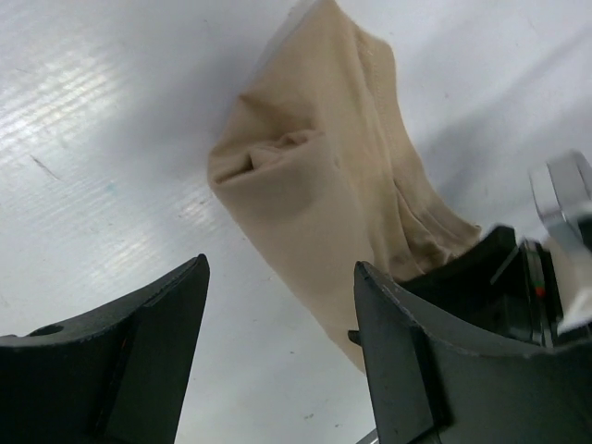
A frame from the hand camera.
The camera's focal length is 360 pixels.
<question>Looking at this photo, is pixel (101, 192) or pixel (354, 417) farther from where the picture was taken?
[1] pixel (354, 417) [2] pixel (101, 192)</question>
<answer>1</answer>
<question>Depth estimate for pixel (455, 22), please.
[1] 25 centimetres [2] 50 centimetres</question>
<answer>1</answer>
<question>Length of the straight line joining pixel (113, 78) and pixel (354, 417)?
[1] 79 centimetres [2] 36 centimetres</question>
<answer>2</answer>
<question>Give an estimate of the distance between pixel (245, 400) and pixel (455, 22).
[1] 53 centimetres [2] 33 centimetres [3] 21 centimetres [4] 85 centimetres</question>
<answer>2</answer>
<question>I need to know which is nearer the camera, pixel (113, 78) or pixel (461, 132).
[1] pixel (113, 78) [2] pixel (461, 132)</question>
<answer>1</answer>
